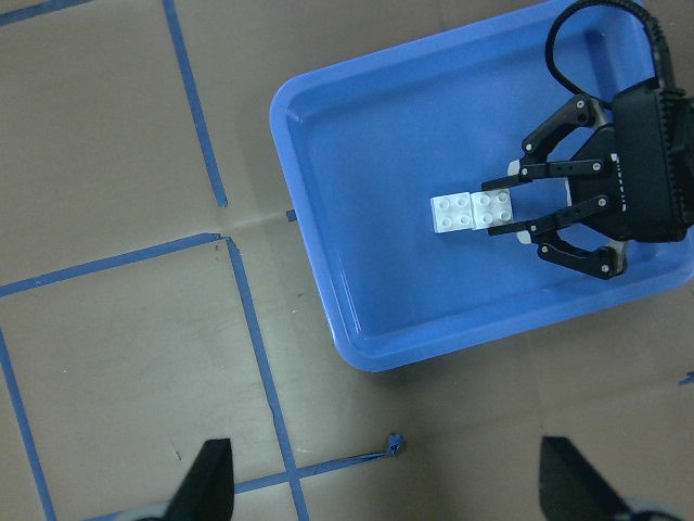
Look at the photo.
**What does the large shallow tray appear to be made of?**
Smooth plastic

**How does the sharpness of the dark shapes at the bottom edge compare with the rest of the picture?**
The dark shapes at the bottom edge are blurry, while the rest of the scene is fairly sharp.

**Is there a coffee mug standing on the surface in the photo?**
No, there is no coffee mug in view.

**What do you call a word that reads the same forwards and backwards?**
A palindrome

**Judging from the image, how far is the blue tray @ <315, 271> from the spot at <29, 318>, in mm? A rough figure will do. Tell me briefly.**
Looks like 280 mm.

